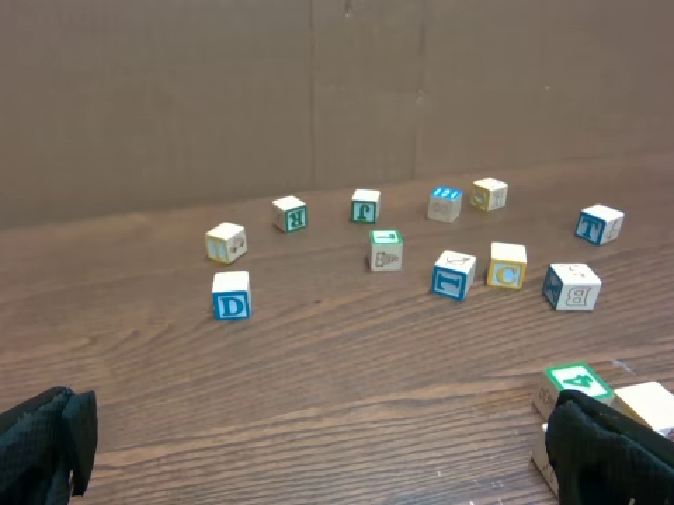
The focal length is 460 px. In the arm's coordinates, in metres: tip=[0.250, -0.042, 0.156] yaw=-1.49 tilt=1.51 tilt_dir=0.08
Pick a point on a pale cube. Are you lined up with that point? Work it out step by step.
Pale cube: at (648, 404)
Going straight down, the gripper lands: below the picture
Offset right in the picture: about 0.195 m
Offset up in the picture: about 0.118 m
Picture right, in the arm's axes = (cos(yaw), sin(yaw)) = (cos(-1.49), sin(-1.49)) = (0.081, -0.997)
Picture up, in the arm's axes = (-sin(yaw), cos(yaw)) = (0.997, 0.081)
Move = offset right * picture right + offset up * picture up = 0.195 * (0.081, -0.997) + 0.118 * (0.997, 0.081) = (0.133, -0.185) m
New position = tip + move = (0.250, -0.042) + (0.133, -0.185) = (0.383, -0.227) m
Length of the move = sqrt(0.133^2 + (-0.185)^2) = 0.228 m
Lined up (within 0.02 m)? 0.228 >= 0.02, so no
